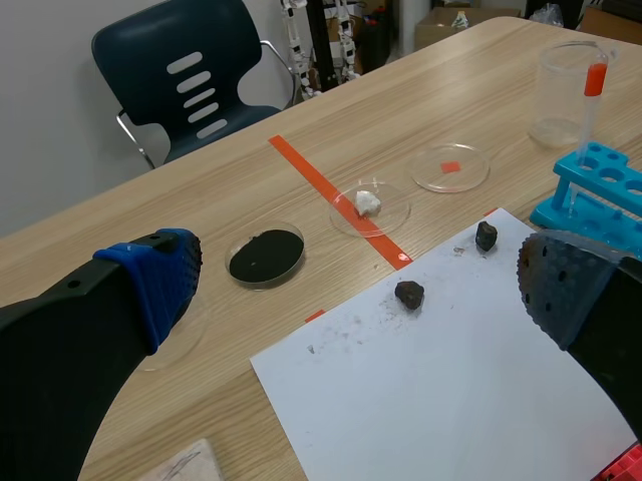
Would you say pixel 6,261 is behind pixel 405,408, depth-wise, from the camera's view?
yes

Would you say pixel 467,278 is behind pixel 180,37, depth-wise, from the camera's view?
no

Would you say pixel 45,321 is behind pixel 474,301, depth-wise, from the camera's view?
no

